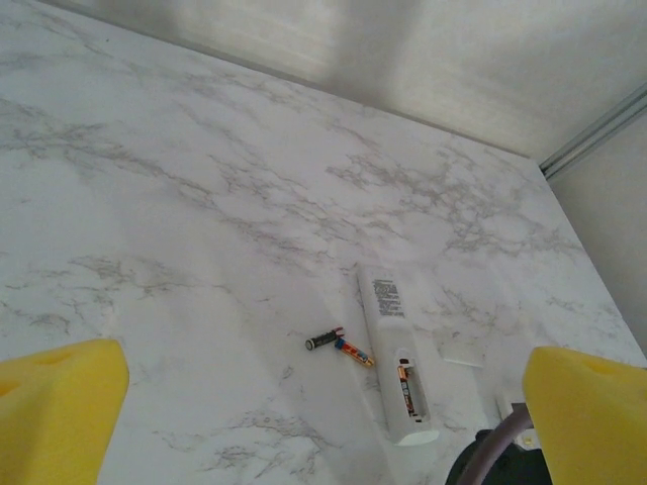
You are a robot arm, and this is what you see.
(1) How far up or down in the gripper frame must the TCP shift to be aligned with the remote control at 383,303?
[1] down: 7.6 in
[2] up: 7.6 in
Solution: 1
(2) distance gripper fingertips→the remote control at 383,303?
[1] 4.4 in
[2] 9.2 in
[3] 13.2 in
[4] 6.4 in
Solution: 3
